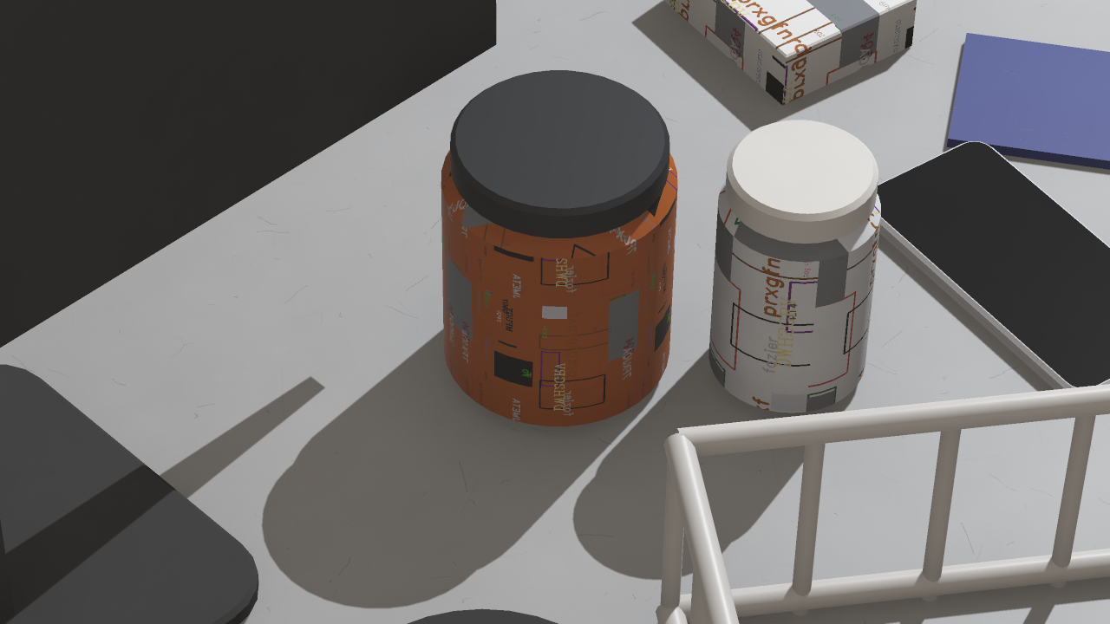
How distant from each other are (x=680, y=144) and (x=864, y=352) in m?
0.159

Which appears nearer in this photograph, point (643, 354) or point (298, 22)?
point (298, 22)

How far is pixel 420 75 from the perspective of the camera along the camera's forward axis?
128.1 centimetres

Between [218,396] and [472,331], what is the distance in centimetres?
10.8

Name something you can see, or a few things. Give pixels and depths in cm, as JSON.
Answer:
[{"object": "jar", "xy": [794, 266], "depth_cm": 125.6}]

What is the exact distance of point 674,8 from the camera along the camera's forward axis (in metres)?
1.493

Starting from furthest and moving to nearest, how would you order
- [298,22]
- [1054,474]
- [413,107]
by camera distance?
[413,107] → [1054,474] → [298,22]

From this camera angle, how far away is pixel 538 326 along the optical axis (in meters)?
1.266

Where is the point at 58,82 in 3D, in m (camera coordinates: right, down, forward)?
(-0.166, -0.077, 1.135)

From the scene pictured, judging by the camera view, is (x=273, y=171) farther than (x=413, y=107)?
No

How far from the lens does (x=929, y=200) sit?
1395 millimetres

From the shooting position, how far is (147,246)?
121.6cm

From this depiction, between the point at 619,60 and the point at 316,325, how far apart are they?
0.676 feet

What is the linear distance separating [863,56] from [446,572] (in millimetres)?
338

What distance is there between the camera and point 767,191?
1252 mm

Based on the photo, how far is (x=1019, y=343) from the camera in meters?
1.336

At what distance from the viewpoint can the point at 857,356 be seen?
51.45 inches

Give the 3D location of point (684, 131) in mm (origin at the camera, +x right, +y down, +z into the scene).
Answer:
(55, -76, 1436)
